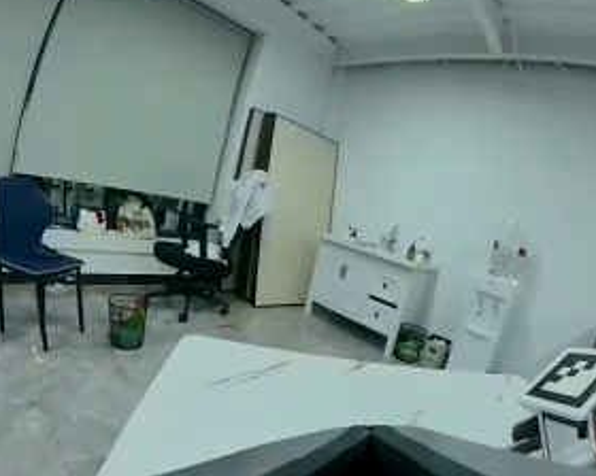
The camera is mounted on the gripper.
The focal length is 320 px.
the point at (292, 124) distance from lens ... 11.3 feet
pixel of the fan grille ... Fan grille not visible
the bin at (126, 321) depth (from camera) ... 6.0 feet
